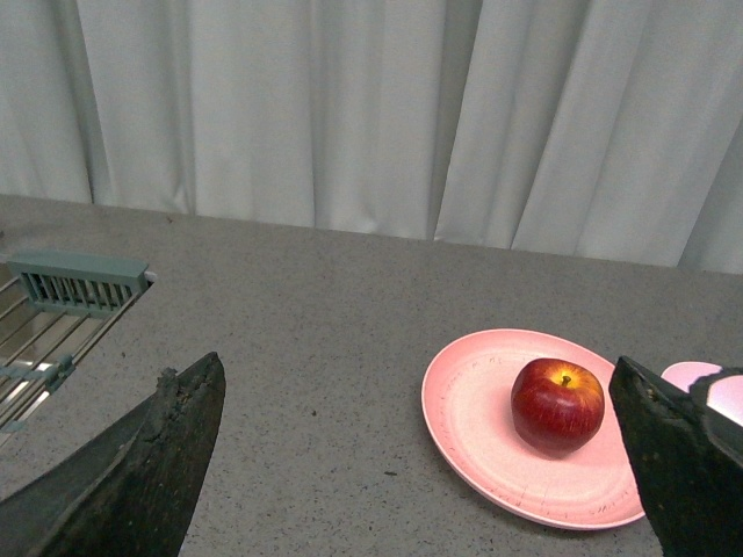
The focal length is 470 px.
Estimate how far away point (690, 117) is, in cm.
62.0
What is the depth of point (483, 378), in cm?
49.4
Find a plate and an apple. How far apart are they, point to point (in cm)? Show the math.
Plate: pixel (584, 490), depth ≈ 39.1 cm
Apple: pixel (558, 405), depth ≈ 38.2 cm
Gap in the image plane ≈ 7.9 cm
Depth gap = 39.1 − 38.2 = 0.9 cm
Straight-line distance = √(gap in the image plane² + depth gap²) = √(7.9² + 0.9²) = 8.0 cm
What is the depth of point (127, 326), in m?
0.54
